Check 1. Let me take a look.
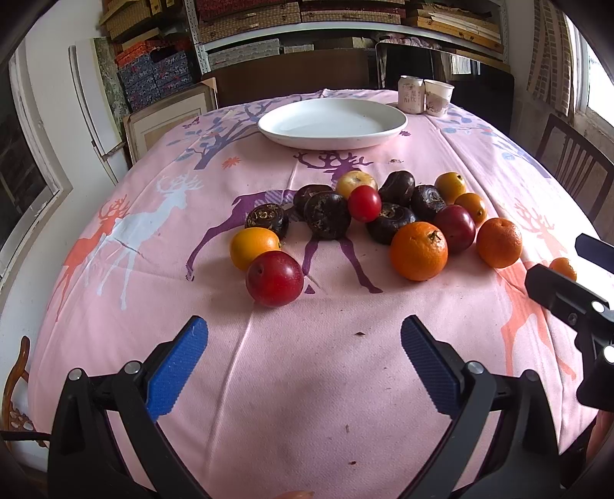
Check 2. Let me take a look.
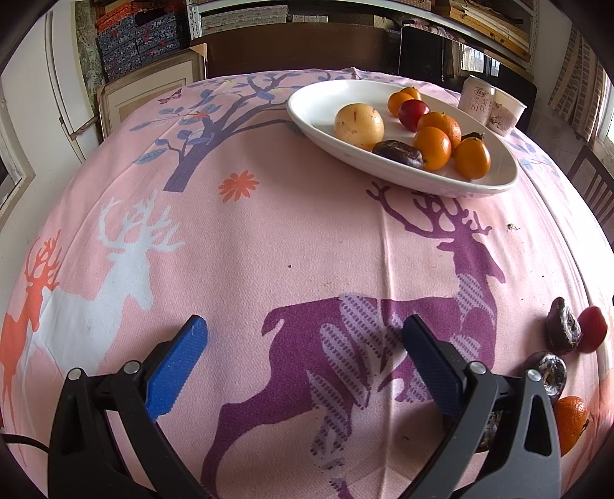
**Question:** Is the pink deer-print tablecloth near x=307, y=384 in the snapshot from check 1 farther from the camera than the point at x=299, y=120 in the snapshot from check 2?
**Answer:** no

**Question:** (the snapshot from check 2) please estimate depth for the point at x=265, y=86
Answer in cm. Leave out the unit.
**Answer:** 33.5

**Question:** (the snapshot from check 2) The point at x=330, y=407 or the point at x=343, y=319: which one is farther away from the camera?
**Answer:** point at x=343, y=319

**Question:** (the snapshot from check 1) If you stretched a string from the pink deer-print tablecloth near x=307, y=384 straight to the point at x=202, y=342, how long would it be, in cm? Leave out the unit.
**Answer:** 6.8

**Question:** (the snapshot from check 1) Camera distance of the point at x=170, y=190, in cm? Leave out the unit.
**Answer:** 31.2

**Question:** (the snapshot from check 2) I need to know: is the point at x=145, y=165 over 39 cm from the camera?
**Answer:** no

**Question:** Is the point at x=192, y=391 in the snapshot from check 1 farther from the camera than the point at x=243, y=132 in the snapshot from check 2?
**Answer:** no

